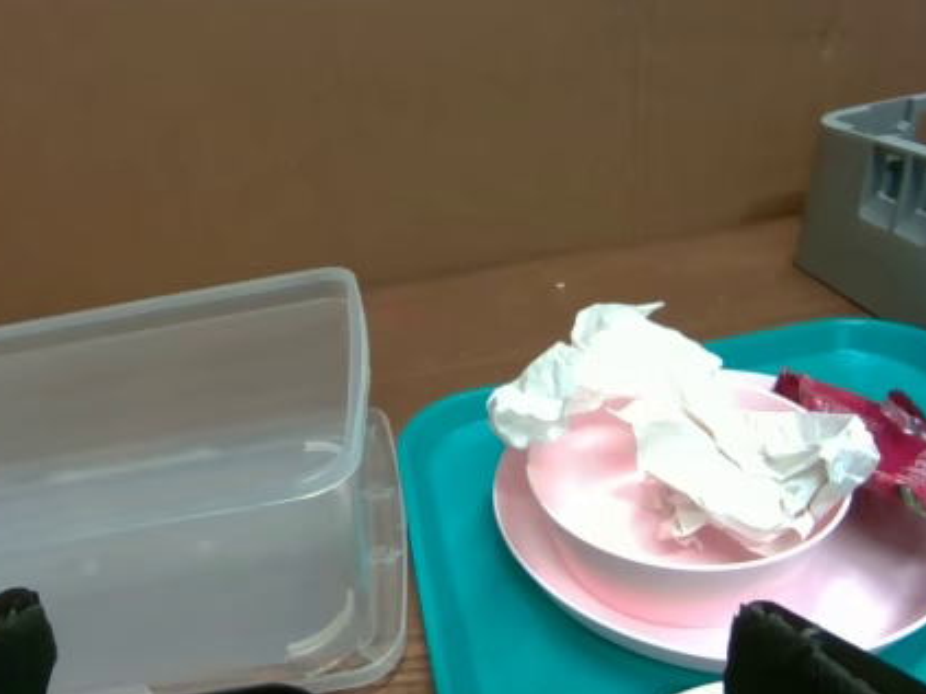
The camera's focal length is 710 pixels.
### Where should a robot be, right or left of the bowl seen at 668,583, to push it away from the side edge of the picture it's nearest?
(1) left (2) right
(2)

### Measured horizontally, which side edge of the photo is a longer distance from the bowl seen at 668,583: right or left?
(1) right (2) left
(2)

